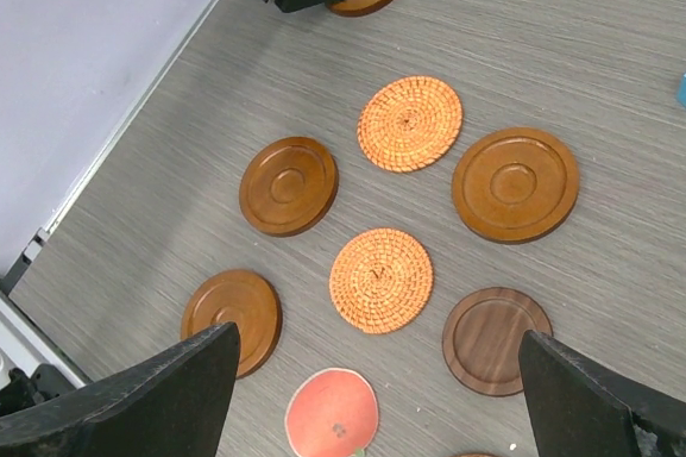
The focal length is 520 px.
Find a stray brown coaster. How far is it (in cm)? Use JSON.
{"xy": [495, 314], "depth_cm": 42.7}
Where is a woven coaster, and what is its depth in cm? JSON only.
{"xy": [383, 273], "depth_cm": 47.0}
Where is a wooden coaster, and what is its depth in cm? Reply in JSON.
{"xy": [516, 171], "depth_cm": 45.8}
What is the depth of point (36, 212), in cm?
69.3
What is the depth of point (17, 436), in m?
0.069
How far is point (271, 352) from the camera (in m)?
0.488
